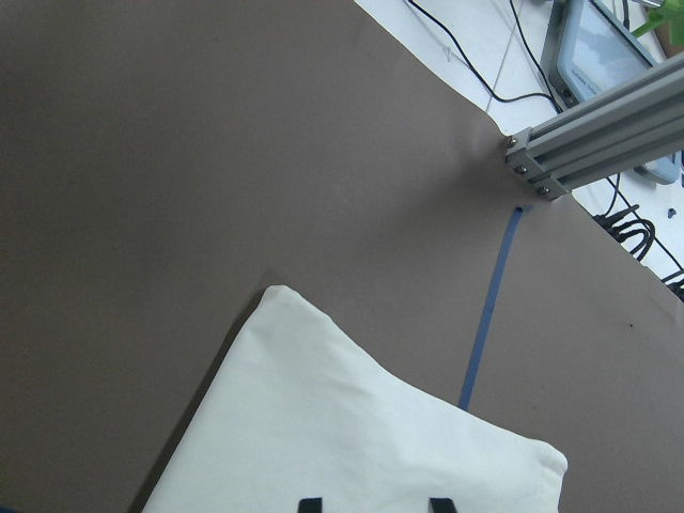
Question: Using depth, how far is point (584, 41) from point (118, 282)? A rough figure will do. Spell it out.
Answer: Seven hundred sixty-one millimetres.

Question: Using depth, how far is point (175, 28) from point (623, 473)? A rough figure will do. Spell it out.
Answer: Five hundred seven millimetres.

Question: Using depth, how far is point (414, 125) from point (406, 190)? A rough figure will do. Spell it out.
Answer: Fifty-nine millimetres.

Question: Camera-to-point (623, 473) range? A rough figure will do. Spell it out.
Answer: Four hundred forty-three millimetres.

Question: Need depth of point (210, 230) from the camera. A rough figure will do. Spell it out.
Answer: Two hundred eighty-nine millimetres.

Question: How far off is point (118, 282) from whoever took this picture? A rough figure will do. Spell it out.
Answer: Two hundred fifty-seven millimetres.

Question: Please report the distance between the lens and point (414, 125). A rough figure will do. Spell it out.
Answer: Three hundred ninety-seven millimetres.

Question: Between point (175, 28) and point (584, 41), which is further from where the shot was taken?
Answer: Point (584, 41).

